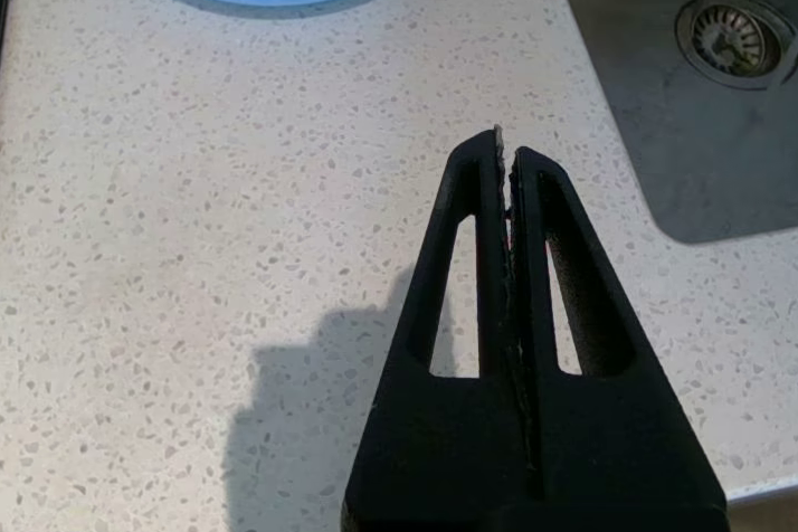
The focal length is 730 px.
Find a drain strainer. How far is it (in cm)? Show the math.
Location: (732, 32)
Edge pixels: (679, 12), (779, 62)
Span in pixels = √((779 - 679)² + (62 - 12)²) = 112 px
Real span ≈ 9.7 cm
Distance = focal length · real span / span in pixels = 730 · 9.7 / 112 = 63.2 cm
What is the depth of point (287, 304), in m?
0.261
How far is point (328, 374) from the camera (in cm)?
24.9
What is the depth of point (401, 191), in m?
0.290
